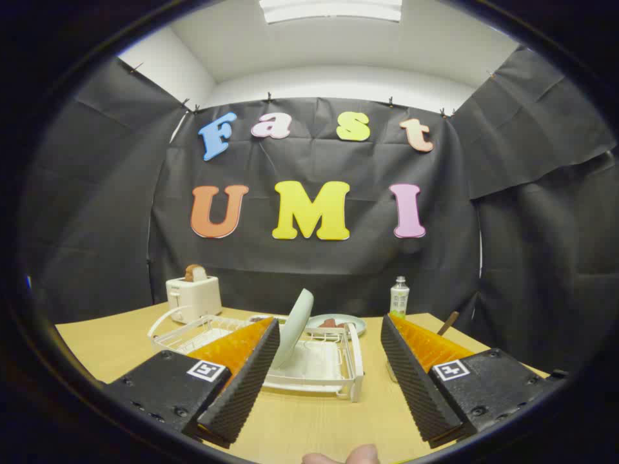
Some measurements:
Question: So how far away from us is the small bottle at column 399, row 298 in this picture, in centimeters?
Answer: Maybe 55.9 centimeters.

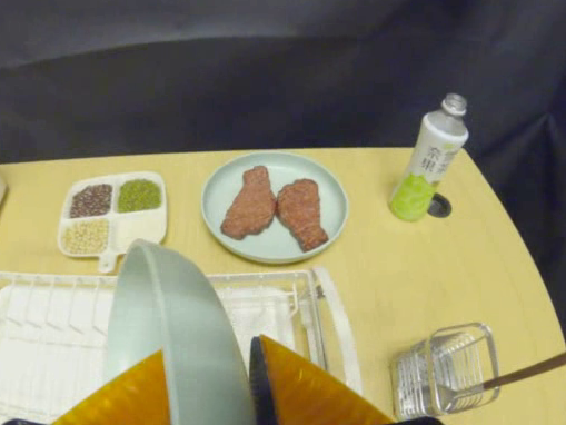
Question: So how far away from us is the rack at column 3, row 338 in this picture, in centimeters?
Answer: Maybe 30.7 centimeters.

